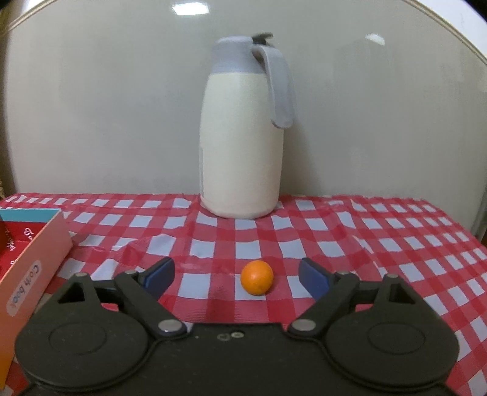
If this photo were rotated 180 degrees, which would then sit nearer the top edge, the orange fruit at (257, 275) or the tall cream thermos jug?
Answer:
the orange fruit
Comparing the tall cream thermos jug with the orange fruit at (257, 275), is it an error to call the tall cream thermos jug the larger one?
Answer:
no
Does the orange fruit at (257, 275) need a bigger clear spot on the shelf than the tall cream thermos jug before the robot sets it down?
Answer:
no
